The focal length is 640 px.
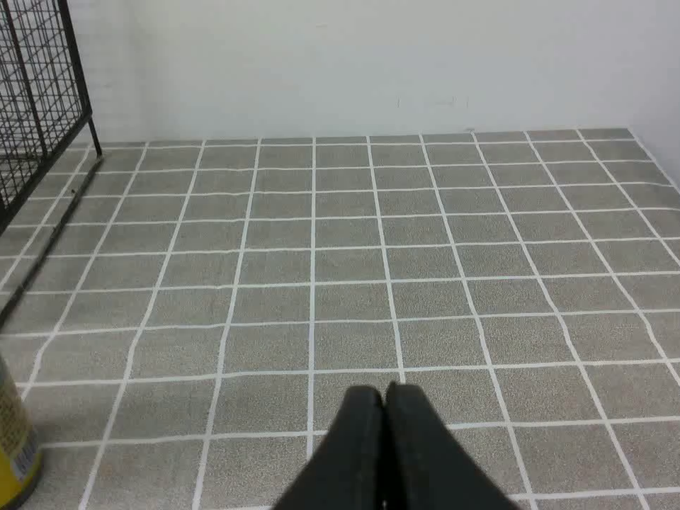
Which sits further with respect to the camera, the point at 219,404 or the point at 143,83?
the point at 143,83

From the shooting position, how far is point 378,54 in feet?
1.927

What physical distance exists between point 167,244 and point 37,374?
0.461 ft

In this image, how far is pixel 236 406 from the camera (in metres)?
0.359

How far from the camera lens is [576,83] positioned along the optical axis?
618 mm

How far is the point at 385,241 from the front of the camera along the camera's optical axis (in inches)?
19.44

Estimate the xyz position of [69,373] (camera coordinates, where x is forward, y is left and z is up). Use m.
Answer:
(0.378, 0.158, -0.069)

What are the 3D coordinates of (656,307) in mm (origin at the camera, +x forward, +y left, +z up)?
(436, -216, -36)

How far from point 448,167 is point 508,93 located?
0.343 feet

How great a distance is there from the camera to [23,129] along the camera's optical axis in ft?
1.789

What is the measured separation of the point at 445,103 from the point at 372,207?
16.0 cm

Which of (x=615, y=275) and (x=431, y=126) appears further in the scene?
(x=431, y=126)

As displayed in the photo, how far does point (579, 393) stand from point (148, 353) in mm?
258

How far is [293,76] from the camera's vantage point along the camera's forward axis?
1.947 ft

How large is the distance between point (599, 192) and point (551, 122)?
0.116m

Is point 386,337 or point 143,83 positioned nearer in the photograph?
point 386,337

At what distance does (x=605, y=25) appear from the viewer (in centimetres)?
58.4

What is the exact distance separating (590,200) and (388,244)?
0.189 metres

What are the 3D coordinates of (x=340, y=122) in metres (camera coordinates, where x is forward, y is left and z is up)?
(0.626, 0.000, 0.129)

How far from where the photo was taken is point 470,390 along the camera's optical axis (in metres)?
0.372

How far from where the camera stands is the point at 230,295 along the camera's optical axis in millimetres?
438
